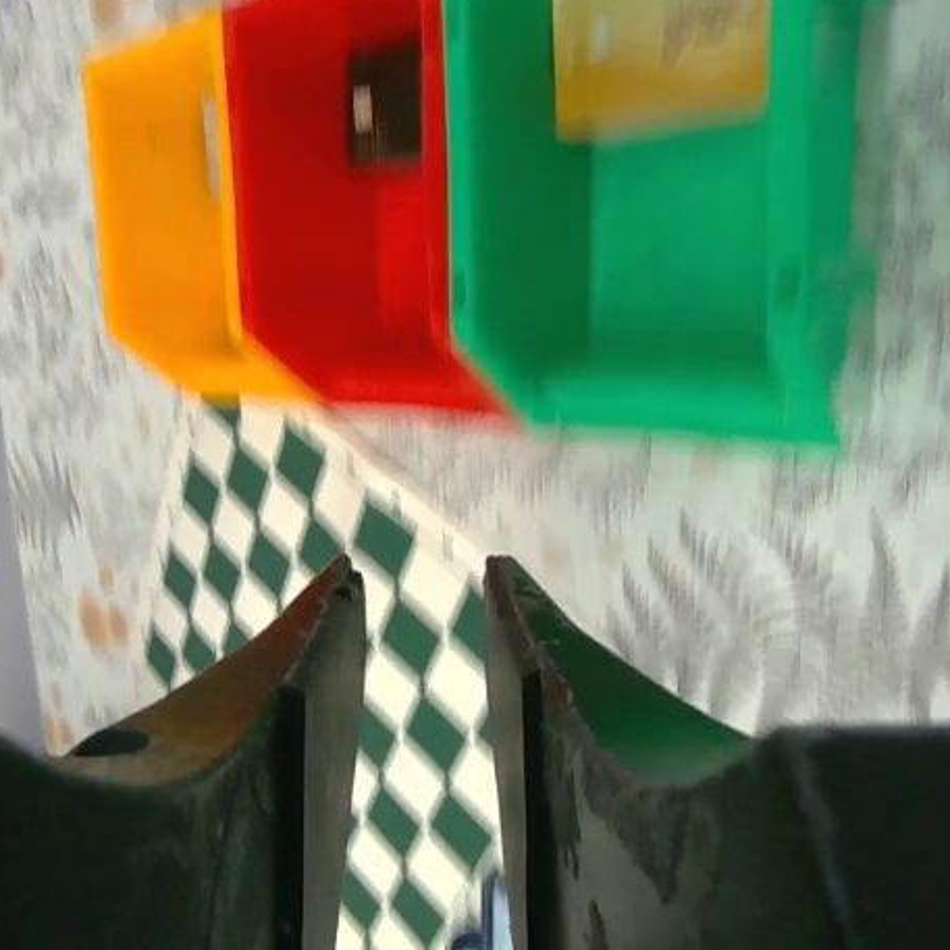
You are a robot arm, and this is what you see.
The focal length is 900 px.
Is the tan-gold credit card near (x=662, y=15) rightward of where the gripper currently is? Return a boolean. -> True
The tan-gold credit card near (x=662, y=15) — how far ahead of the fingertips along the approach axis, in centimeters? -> 22.3 centimeters.
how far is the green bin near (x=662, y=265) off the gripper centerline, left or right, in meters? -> Right by 0.089 meters.
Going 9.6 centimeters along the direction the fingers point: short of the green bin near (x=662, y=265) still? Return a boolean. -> True
